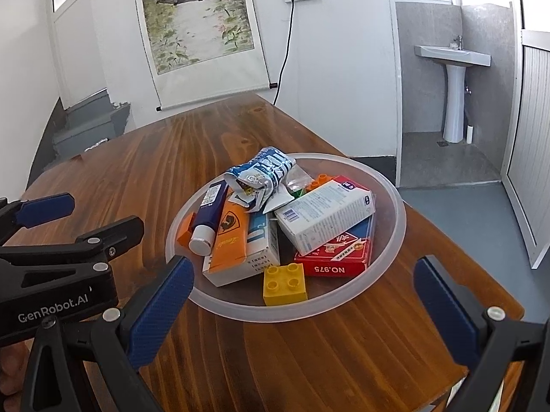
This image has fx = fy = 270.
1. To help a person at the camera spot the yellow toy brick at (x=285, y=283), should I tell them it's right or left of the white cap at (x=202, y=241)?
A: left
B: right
B
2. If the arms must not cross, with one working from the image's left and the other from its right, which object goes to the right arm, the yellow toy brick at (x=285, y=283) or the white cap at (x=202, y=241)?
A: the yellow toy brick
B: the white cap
A
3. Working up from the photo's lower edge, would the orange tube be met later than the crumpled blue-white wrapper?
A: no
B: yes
A
